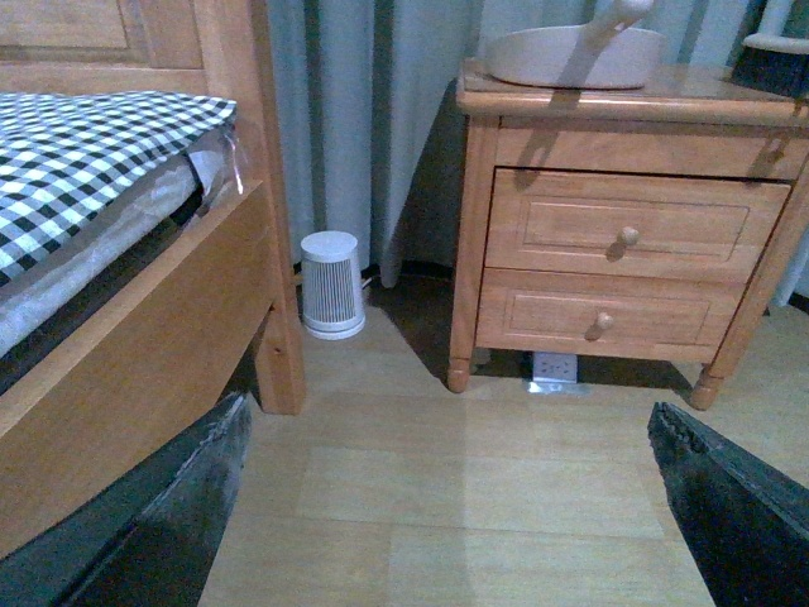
(1) How far past the fingertips, in the pointing direction, is the black-and-white checked cover near (71, 151)? (Unit: centimeters) Number only.
Solution: 28.1
(2) Is the black-and-white checked cover near (71, 151) left or right of the robot hand?
Solution: left
